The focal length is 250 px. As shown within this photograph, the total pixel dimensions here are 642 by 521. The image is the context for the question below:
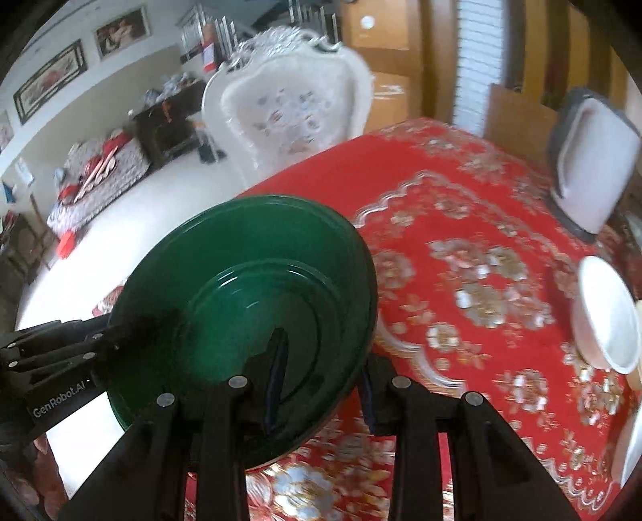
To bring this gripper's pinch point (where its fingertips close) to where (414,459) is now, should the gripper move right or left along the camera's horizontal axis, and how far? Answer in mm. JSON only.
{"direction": "right", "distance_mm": 22}

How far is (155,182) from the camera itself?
7.135 feet

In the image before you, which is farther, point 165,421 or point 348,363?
point 348,363

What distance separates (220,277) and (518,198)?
0.443 m

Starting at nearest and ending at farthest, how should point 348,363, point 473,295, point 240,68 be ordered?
point 348,363, point 473,295, point 240,68

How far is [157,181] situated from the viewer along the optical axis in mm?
2164

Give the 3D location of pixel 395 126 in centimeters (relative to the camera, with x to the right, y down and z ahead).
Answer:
(17.8, -33.7, 47.9)

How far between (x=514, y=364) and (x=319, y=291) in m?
0.194

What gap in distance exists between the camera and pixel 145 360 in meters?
0.136

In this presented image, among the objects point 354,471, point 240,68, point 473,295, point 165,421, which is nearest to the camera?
point 165,421

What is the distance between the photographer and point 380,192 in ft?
1.058

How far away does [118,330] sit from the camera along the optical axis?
11.4cm

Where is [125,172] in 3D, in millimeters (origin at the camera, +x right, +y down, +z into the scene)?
(-2282, -1187, 2087)

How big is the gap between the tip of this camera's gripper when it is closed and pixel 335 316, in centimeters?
2.6

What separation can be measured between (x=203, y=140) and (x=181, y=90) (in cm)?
90.2

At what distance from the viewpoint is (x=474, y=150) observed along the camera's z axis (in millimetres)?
398

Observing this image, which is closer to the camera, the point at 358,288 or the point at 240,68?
the point at 358,288

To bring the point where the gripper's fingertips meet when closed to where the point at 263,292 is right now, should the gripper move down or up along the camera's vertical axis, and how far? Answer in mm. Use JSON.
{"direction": "up", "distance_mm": 21}

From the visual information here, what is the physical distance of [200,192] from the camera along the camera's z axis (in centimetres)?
182.0

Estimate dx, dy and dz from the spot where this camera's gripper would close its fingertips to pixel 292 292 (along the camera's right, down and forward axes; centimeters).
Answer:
(-2.0, -2.2, 4.8)

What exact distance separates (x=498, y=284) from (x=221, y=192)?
191.8 centimetres

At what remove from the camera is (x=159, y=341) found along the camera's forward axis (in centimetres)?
15.6

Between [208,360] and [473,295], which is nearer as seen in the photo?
[208,360]

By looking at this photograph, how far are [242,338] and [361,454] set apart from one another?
0.411ft

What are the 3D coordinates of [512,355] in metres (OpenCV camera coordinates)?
(0.181, 0.077, 0.169)

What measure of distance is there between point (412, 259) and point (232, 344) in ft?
0.631

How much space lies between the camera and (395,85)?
0.771 meters
